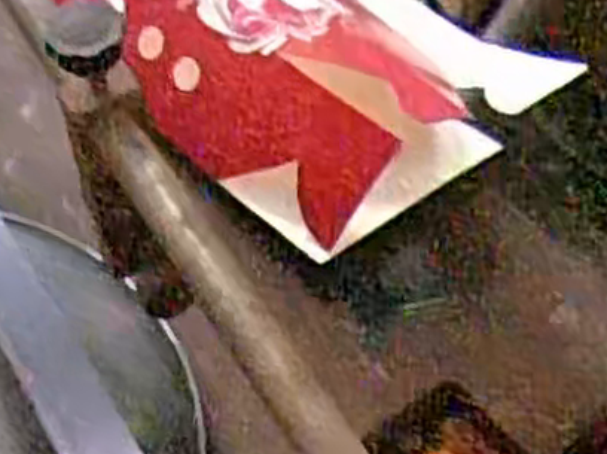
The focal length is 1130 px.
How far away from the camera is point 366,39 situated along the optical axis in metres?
0.53

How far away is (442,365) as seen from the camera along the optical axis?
48.2 centimetres

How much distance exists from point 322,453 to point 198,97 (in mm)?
253

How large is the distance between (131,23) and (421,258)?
0.18m

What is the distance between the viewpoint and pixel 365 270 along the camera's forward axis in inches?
19.53

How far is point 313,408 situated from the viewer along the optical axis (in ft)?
1.00

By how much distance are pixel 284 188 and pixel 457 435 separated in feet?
0.42

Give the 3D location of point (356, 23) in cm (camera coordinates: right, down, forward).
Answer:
(2.4, -9.6, 54.1)

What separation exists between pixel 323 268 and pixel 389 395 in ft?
0.20

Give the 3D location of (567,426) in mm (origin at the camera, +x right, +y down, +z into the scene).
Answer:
(107, 81, 471)

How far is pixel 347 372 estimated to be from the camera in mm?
470

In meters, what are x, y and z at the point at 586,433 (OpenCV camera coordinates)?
(0.114, 0.084, 0.470)

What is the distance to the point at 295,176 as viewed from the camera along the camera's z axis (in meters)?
0.49

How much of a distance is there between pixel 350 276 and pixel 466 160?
0.09 meters

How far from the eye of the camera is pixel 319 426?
302mm

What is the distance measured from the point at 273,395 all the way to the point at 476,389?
0.19 m

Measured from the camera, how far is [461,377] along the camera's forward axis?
0.48m

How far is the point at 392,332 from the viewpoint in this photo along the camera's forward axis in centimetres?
48.7
